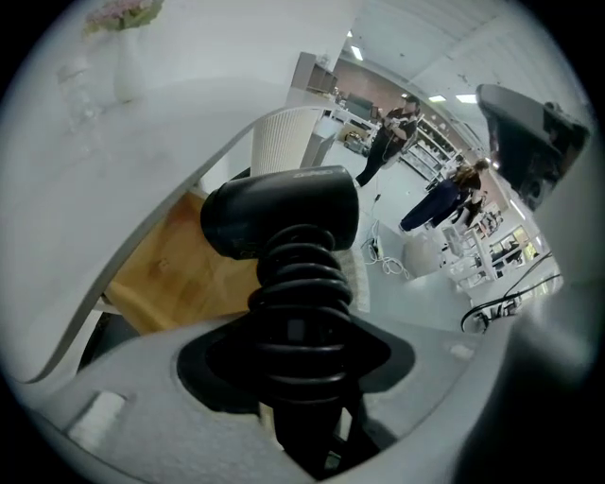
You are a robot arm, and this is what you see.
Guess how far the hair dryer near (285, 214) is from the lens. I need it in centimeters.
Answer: 10.4 cm
